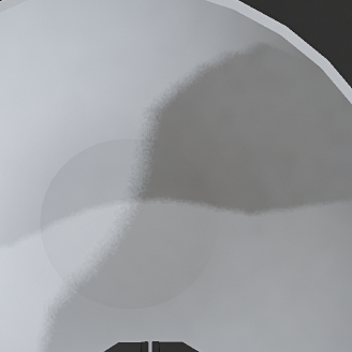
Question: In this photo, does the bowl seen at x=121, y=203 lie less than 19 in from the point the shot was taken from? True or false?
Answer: true

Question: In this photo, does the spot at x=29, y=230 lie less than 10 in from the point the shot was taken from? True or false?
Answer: true

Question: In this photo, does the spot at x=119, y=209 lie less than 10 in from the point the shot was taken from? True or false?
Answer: true

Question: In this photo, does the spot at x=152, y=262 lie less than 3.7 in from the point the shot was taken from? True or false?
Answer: false

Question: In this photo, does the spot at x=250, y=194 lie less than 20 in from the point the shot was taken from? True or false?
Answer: true

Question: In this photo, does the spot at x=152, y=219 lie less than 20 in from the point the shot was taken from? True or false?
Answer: true

